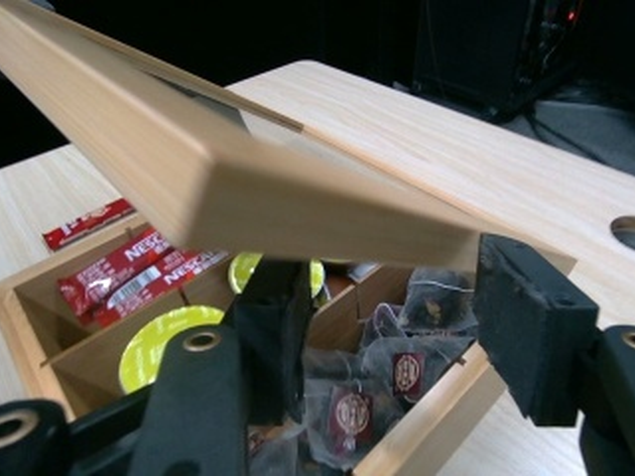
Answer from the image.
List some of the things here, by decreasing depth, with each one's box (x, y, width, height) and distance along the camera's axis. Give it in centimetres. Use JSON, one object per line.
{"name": "red coffee stick packet", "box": [42, 198, 93, 54], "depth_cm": 40.1}
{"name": "red coffee stick packet", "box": [91, 250, 135, 77], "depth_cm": 25.4}
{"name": "red coffee stick packet", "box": [58, 228, 113, 87], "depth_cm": 25.3}

